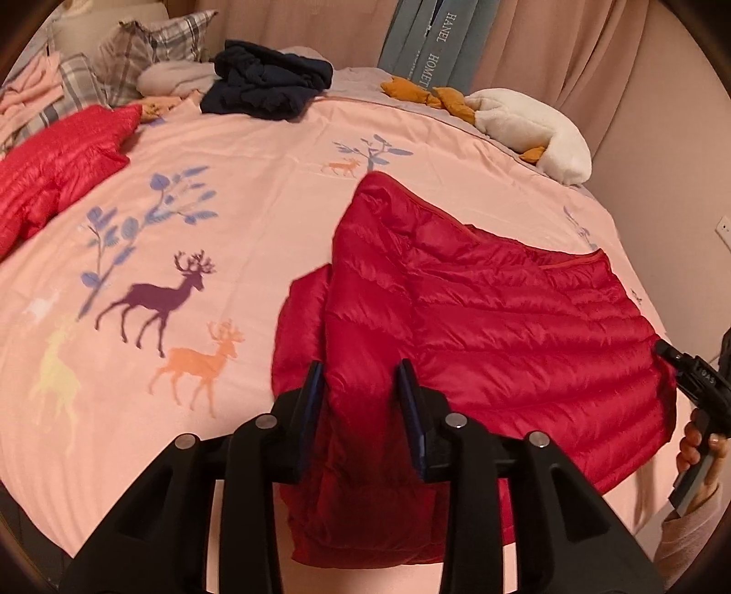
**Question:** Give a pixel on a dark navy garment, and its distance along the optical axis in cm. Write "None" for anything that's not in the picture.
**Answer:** (265, 82), 46 cm

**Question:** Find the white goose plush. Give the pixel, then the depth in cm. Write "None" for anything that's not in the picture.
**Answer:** (530, 123), 62 cm

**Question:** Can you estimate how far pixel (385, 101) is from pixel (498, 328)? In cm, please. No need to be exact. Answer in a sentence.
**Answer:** They're about 71 cm apart.

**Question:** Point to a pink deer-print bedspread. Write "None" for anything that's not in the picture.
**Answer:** (182, 228)

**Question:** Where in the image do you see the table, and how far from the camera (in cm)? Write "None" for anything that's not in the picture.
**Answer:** None

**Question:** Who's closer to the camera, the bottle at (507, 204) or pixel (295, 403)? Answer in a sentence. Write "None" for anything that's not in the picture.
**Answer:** None

